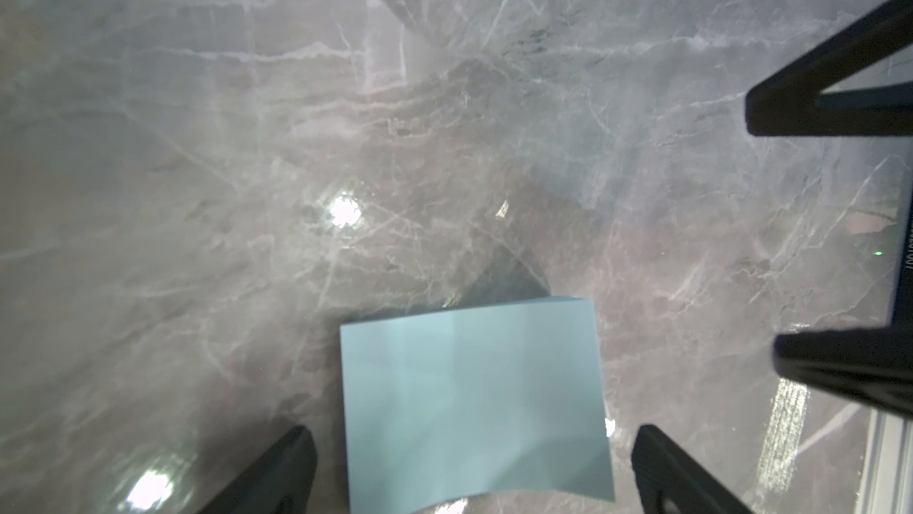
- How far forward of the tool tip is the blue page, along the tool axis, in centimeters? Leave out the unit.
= 1.3
